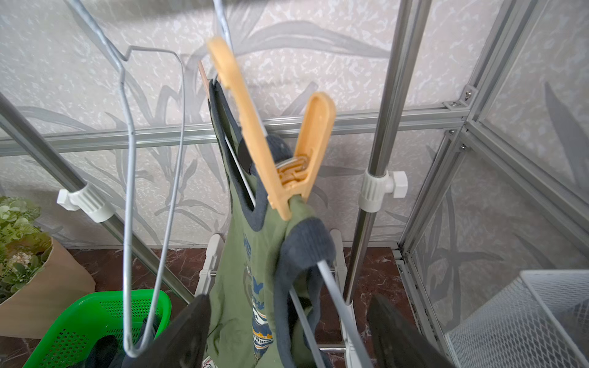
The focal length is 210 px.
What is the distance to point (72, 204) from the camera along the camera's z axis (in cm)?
27.1

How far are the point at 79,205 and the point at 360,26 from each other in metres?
0.46

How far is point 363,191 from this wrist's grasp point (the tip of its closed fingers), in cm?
15.9

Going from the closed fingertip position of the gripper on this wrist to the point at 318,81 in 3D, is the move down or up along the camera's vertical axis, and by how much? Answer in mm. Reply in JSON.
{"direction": "up", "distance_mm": 224}

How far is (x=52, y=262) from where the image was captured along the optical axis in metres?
0.48

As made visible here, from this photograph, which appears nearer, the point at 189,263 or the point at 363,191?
the point at 363,191

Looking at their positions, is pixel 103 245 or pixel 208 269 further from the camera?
pixel 103 245

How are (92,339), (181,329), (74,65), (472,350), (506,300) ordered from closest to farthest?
(181,329), (506,300), (472,350), (74,65), (92,339)

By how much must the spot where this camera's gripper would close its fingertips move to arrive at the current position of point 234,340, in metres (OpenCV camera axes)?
(-0.117, 0.267, 0.360)

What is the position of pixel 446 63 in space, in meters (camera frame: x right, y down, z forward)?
(0.260, -0.185, 0.337)

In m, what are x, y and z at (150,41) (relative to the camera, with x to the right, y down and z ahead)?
(-0.227, -0.223, 0.341)

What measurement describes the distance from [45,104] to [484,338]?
0.81 m

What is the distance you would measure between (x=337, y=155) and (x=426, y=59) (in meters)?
0.22

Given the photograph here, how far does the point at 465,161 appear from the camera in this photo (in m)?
0.40

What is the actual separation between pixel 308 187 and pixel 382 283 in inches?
21.78

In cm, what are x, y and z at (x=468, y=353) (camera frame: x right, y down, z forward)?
(23.0, 19.9, 26.3)

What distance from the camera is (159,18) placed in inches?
12.66

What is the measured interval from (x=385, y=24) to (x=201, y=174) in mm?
468

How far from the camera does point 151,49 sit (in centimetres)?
34.9

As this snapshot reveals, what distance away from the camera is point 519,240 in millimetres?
309

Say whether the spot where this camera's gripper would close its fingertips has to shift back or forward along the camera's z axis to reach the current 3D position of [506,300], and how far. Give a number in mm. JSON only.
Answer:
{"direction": "forward", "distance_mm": 109}

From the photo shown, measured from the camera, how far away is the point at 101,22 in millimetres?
327

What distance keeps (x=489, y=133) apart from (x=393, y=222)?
1.048ft

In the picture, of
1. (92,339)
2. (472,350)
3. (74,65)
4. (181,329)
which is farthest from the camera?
(92,339)

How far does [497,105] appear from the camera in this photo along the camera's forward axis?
0.33m

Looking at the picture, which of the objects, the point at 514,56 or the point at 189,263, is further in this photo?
the point at 189,263

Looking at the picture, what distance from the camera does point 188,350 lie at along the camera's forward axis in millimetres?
76
